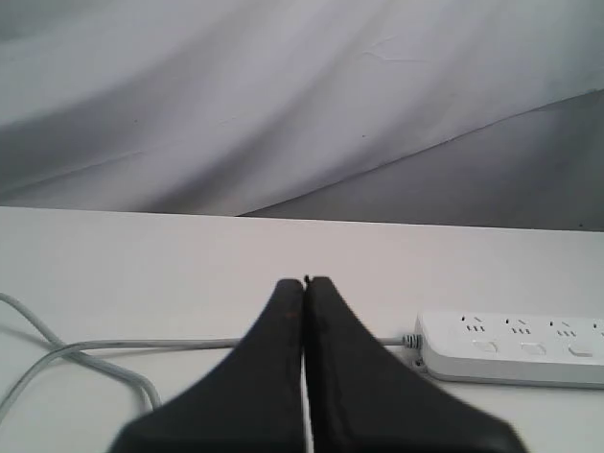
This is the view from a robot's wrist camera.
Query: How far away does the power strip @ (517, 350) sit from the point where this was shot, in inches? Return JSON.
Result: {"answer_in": 16.4}
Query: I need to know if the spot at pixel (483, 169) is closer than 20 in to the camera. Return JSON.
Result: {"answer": false}
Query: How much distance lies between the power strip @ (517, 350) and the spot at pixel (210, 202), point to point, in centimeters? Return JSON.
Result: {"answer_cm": 61.2}
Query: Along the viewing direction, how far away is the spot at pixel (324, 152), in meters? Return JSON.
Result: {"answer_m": 0.883}
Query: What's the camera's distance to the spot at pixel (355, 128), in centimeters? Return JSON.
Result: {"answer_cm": 87.2}
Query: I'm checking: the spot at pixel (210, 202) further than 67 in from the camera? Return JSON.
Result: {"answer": false}
